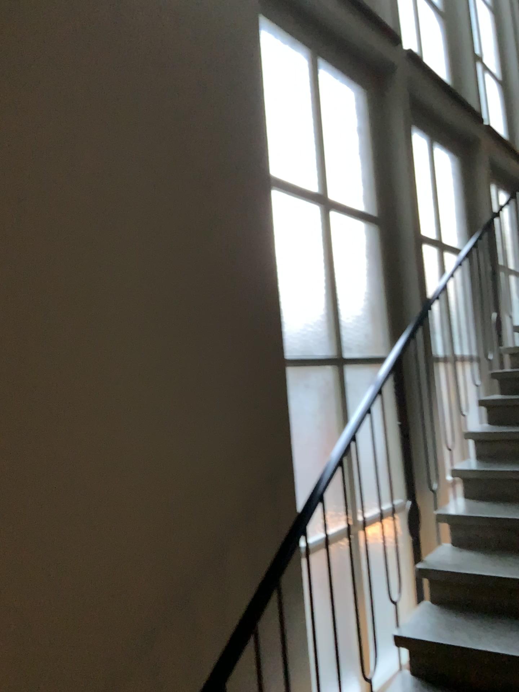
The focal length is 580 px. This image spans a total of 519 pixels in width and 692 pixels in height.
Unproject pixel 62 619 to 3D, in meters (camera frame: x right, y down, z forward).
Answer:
(-0.49, 0.70, 1.45)

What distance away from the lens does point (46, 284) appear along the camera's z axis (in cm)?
152

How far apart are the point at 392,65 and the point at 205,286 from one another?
102 inches

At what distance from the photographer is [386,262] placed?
3.70 metres

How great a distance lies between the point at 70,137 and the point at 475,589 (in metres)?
2.23

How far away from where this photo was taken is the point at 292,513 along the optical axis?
7.36 ft

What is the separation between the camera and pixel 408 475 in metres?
3.48

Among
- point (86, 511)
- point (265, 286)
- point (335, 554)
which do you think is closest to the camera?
point (86, 511)

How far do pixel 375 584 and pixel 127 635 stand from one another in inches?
76.4

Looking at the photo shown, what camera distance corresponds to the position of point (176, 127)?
197 cm

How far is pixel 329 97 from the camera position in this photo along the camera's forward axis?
134 inches

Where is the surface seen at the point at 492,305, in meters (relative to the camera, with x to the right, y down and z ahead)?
(1.65, -0.23, 4.10)

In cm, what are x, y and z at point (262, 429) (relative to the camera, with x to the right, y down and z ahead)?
(1, 34, 218)

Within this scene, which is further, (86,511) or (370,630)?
(370,630)

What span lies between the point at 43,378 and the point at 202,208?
86 centimetres

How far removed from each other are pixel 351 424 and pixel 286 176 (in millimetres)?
1458

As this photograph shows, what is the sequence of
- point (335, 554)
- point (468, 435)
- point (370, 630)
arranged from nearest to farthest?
point (335, 554), point (370, 630), point (468, 435)

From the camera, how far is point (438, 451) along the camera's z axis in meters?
3.44

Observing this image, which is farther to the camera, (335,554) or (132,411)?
(335,554)

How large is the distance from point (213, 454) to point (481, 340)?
8.65ft

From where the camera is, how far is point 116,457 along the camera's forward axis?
1637 millimetres

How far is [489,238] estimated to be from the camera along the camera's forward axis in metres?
4.27

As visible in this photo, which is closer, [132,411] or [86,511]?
[86,511]
